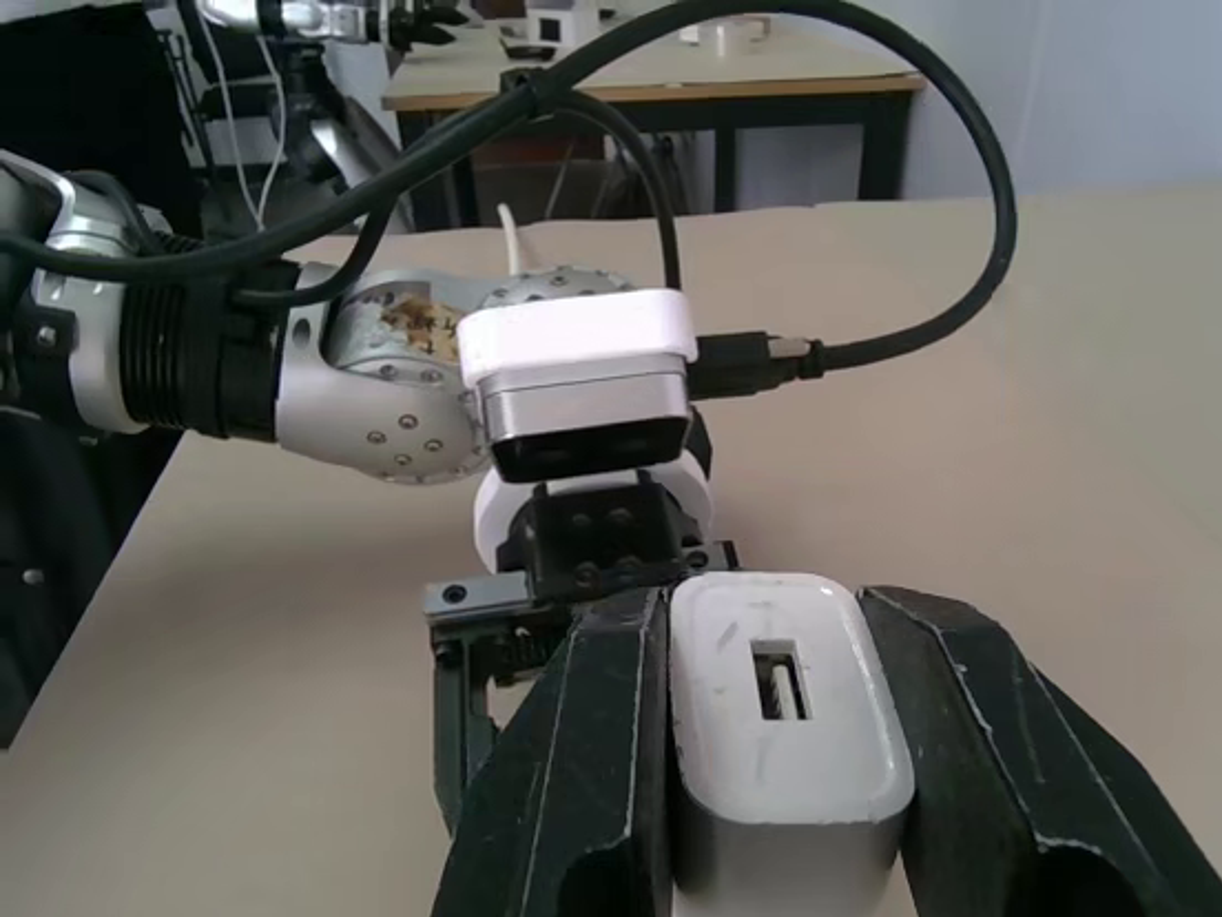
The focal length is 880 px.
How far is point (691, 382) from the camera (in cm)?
20.4
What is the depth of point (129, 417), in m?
0.258
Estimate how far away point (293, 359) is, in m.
0.254
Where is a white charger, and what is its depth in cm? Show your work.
Location: (789, 740)
Edge pixels: (682, 805), (908, 805)
Size in the image = 908 - 682 = 226 px
True size: about 2.0 cm
Distance = focal length * true size / size in the image = 880 * 2.0 / 226 = 7.8 cm
